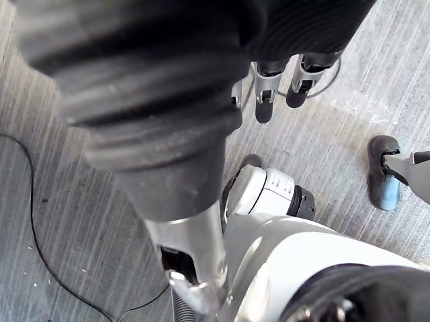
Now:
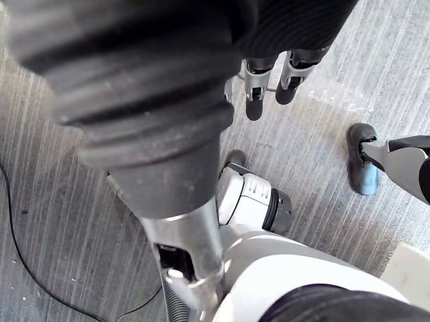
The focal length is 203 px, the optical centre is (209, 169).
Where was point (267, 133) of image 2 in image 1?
[285, 140]
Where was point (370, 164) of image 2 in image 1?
[392, 177]
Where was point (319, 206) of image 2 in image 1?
[335, 218]
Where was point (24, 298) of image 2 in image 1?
[35, 285]
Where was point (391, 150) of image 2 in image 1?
[416, 162]
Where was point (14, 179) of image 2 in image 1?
[38, 168]
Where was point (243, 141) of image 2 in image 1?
[260, 146]
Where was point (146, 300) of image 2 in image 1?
[151, 298]
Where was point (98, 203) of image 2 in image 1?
[114, 197]
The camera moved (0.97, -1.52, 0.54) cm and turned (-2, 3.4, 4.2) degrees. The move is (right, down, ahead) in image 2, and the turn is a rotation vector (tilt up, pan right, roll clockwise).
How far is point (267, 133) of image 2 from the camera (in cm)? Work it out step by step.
Same point in image 1: (285, 140)
Lens distortion: small
With the camera's turn undone = (285, 140) rotated by (2, -3.4, -4.2) degrees = (269, 128)
Parallax in y = 128 − 133 = -5 px, too small to triangulate
Estimated depth ≈ 58.7 cm
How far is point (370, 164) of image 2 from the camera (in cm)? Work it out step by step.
Same point in image 1: (392, 177)
Lens distortion: small
With the camera's turn undone = (392, 177) rotated by (2, -3.4, -4.2) degrees = (371, 157)
Parallax in y = 157 − 164 = -7 px, too small to triangulate
Estimated depth ≈ 54.1 cm
